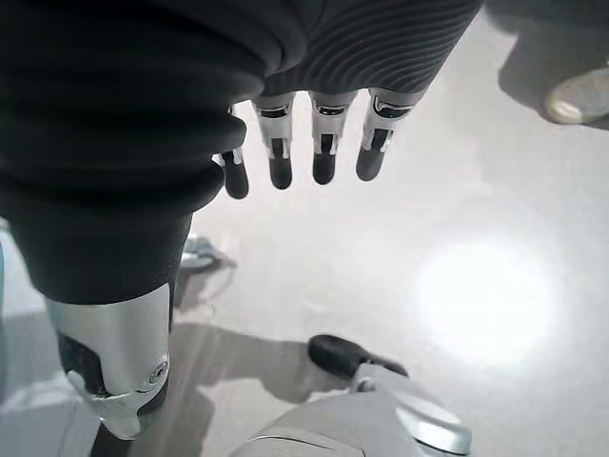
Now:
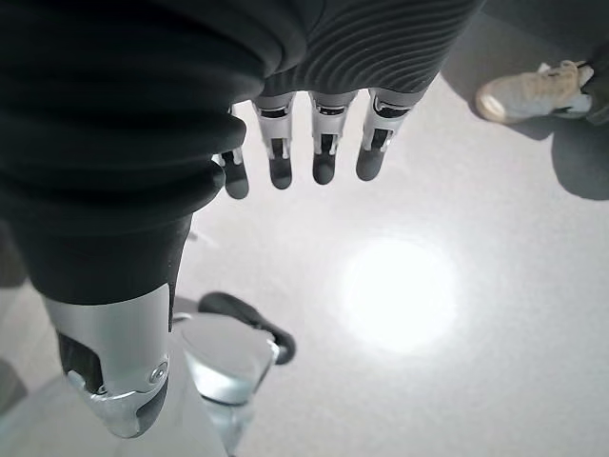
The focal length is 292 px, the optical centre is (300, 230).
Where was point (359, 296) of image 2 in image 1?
[460, 322]
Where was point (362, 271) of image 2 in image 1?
[458, 297]
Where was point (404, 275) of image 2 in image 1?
[505, 296]
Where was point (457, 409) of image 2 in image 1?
[590, 430]
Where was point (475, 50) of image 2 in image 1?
[533, 58]
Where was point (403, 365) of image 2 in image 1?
[522, 388]
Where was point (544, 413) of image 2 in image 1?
out of view
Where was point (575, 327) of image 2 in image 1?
out of view
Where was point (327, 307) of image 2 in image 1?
[430, 337]
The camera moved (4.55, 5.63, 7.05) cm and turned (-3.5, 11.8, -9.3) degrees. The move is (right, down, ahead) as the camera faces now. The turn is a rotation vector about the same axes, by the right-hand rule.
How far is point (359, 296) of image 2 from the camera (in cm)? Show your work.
In image 1: (460, 322)
Lens distortion: small
Corrected for the turn = (460, 322) rotated by (3.5, -11.8, 9.3) degrees = (374, 314)
Parallax in y = 314 − 296 = 18 px
Pixels from centre = 314 − 230 = 84 px
Depth = (focal length × move down − pixels from centre × move ahead) ÷ parallax = (292 × 5.63 − 84 × 7.05) ÷ 18 = (1643.96 − 592.2) ÷ 18 = 1051.76 ÷ 18 = 58.4 cm
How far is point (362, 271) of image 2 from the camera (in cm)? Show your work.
In image 1: (458, 297)
Lens distortion: small
Corrected for the turn = (458, 297) rotated by (3.5, -11.8, 9.3) degrees = (376, 292)
Parallax in y = 292 − 271 = 21 px
Pixels from centre = 292 − 230 = 62 px
Depth = (focal length × move down − pixels from centre × move ahead) ÷ parallax = (292 × 5.63 − 62 × 7.05) ÷ 21 = (1643.96 − 437.1) ÷ 21 = 1206.86 ÷ 21 = 57.5 cm
